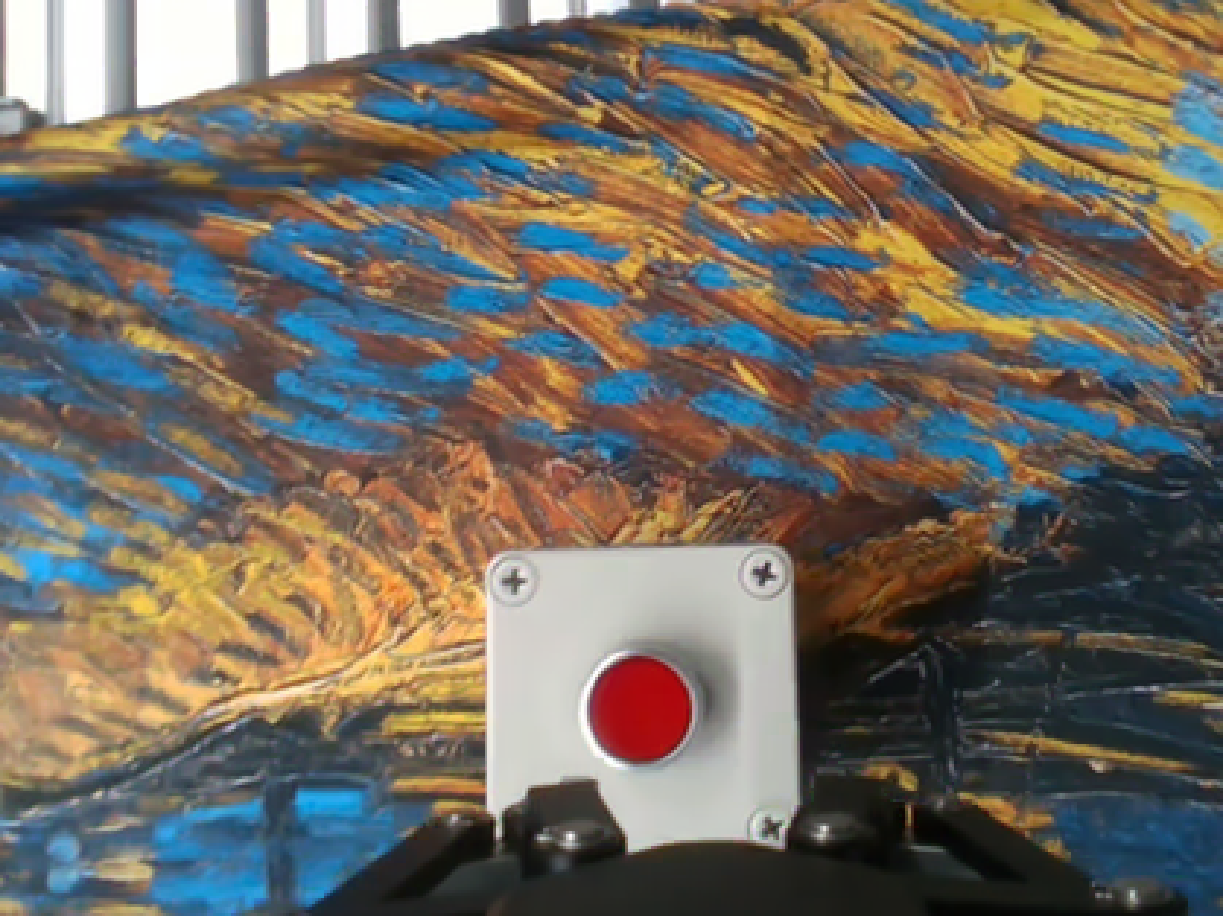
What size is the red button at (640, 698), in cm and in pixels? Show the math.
True span ≈ 2.3 cm
Edge pixels: (640, 657), (640, 762)
Apparent span = 762 - 657 = 105 px
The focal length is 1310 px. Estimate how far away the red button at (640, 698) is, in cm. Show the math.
Depth = focal length · true span / apparent span = 1310 · 2.3 / 105 = 28.7 cm
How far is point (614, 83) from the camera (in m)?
0.388
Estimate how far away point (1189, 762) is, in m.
0.390
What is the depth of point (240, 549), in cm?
38.8
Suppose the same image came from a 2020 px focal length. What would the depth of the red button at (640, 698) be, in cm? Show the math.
Depth = focal length · true span / apparent span = 2020 · 2.3 / 105 = 44.2 cm
